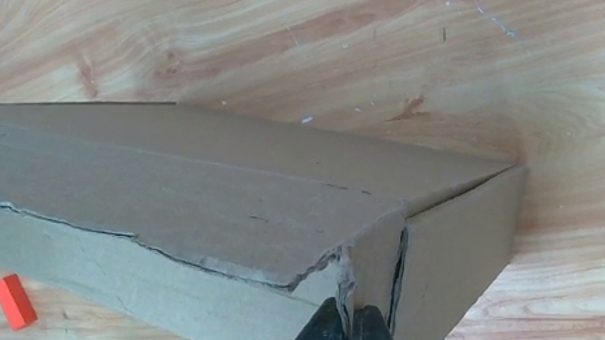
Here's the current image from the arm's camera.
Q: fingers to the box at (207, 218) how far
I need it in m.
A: about 0.045 m
